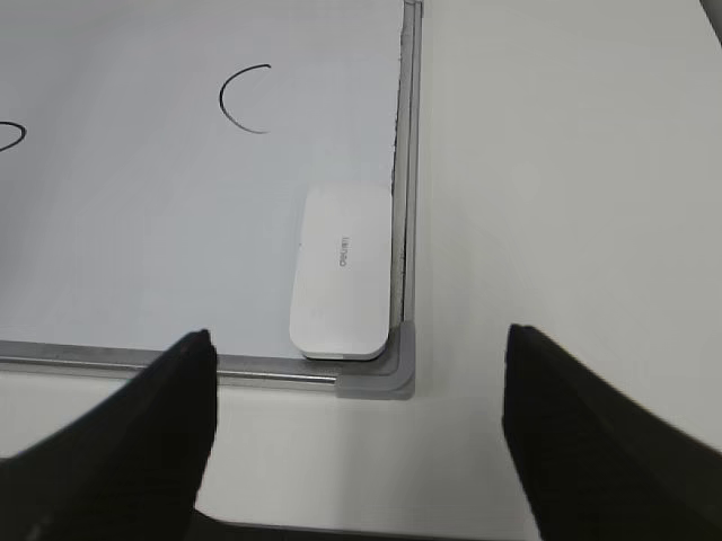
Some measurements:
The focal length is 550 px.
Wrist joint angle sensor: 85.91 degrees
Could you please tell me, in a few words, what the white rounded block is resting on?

On the whiteboard

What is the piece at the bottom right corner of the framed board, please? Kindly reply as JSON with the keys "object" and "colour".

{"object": "corner cap", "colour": "grey"}

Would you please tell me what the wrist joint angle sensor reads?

85.91 degrees

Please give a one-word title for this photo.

Whiteboard

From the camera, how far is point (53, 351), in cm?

35.9 cm.

